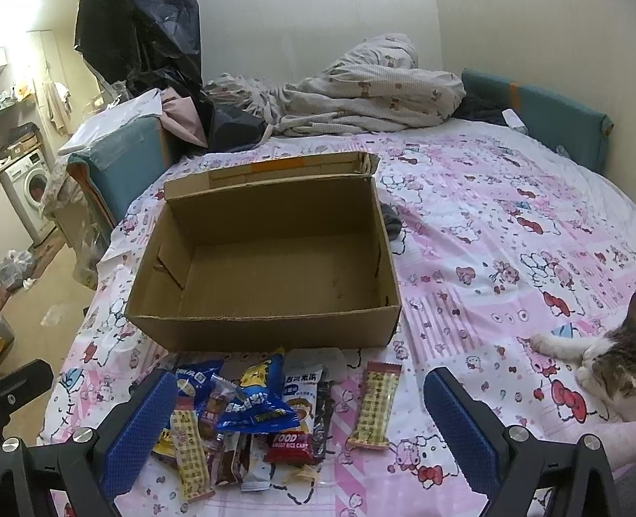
Looking at the surface at x=343, y=148 and the surface at x=416, y=57, what sits nearer the lens is the surface at x=343, y=148.
From the camera's viewpoint, the farther of the surface at x=75, y=305 and the surface at x=290, y=32 is the surface at x=290, y=32.
From the viewpoint of this photo, the surface at x=148, y=432 is 8 cm away.
Along the camera's viewing axis, the surface at x=319, y=227 is 43 cm out.
The distance from the surface at x=293, y=282 to the surface at x=343, y=148 is 59 cm.
The depth of the surface at x=293, y=282 is 40 cm.
